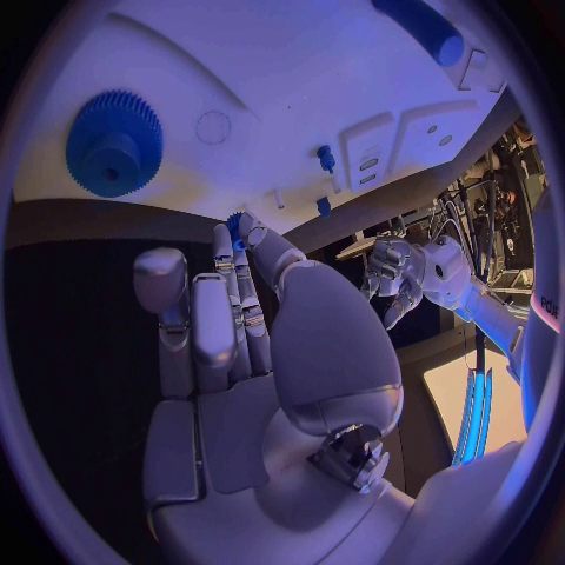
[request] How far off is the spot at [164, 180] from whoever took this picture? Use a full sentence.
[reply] The spot at [164, 180] has a depth from the camera of 9.9 centimetres.
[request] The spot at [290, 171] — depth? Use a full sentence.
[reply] From the lens, the spot at [290, 171] is about 14.9 centimetres away.
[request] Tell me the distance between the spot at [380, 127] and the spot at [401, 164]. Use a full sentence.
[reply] The real-world distance between the spot at [380, 127] and the spot at [401, 164] is approximately 10.8 centimetres.
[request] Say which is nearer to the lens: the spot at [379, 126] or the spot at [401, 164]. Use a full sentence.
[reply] The spot at [379, 126] and the spot at [401, 164] differ in depth, and the closer of them is the spot at [379, 126].
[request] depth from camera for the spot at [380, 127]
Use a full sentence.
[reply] By my estimate, the spot at [380, 127] is 9.8 centimetres from the camera.
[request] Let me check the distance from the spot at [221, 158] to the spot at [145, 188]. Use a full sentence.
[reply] Measured point to point, the spot at [221, 158] and the spot at [145, 188] are 6.8 centimetres apart.
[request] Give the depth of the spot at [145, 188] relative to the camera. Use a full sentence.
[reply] From where the picture was taken, the spot at [145, 188] is about 9.5 centimetres away.
